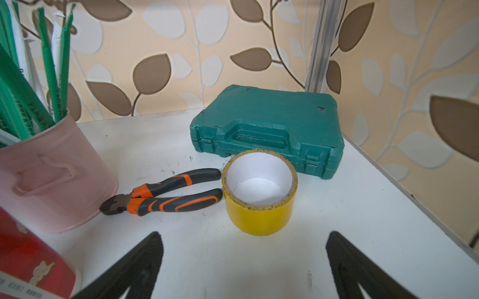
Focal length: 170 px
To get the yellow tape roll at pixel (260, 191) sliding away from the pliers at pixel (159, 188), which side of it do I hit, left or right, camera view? left
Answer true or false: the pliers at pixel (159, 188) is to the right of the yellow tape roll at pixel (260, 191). false
